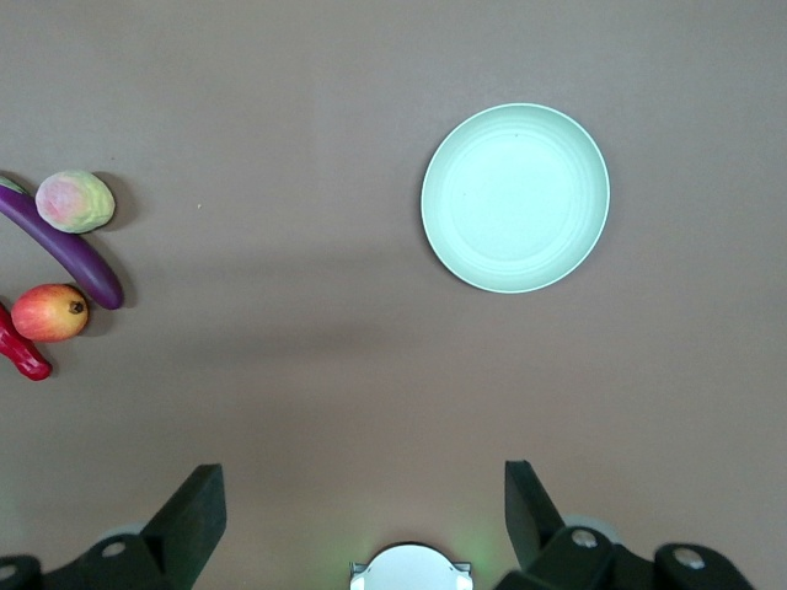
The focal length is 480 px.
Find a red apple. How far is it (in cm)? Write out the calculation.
Pixel: (51, 314)
Edge pixels: (49, 284), (49, 342)
Span in the image = 342 - 284 = 58 px
True span: about 7.4 cm
Depth = focal length * true span / span in the image = 480 * 7.4 / 58 = 61.2 cm
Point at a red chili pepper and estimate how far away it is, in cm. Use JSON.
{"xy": [15, 344], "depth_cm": 63.7}
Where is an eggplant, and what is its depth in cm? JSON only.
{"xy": [78, 257], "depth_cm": 60.2}
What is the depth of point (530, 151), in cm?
57.6
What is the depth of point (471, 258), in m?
0.605
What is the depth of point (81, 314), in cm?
62.1
